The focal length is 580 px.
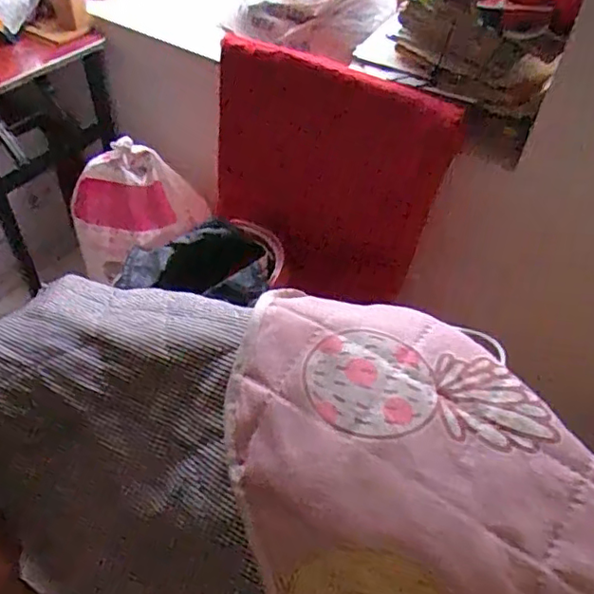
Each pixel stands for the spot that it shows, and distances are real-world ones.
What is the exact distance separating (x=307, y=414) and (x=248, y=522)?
68 millimetres

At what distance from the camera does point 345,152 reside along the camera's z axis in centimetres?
106.6

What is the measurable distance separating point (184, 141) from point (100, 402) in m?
1.00

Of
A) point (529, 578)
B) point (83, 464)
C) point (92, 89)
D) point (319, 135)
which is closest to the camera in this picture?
point (529, 578)

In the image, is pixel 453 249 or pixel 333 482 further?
pixel 453 249

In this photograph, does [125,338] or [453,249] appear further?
[453,249]

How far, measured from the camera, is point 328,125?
103.5 cm

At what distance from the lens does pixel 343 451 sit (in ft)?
1.04

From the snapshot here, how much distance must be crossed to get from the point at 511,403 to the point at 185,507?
0.20 meters

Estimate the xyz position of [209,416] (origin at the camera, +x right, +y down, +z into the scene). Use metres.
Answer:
(-0.054, 0.073, 0.359)

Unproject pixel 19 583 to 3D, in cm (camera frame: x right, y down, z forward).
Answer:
(-20.2, 20.7, 42.0)

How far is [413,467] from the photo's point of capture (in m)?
0.31

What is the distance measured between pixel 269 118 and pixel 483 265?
1.666 feet

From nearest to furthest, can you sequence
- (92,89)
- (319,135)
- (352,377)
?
(352,377)
(319,135)
(92,89)

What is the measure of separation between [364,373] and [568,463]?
11.0 centimetres

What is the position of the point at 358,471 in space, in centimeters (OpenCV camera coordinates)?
(3.2, 9.1, 31.3)

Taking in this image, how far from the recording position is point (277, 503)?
317mm

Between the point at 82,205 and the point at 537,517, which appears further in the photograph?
the point at 82,205

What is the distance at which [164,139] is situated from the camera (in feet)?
4.34

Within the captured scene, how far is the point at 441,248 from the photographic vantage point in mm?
1160

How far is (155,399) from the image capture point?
0.38m

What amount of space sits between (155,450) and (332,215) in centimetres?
90.5

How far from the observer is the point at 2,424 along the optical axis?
408 millimetres
